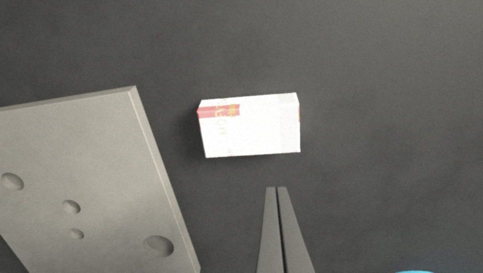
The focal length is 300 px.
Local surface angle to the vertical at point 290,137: 90 deg
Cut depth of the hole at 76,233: 0.003 m
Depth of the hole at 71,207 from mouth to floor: 0.005 m
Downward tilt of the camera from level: 62 deg
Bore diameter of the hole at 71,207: 0.012 m
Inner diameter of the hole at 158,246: 0.022 m
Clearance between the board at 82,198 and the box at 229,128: 0.032 m
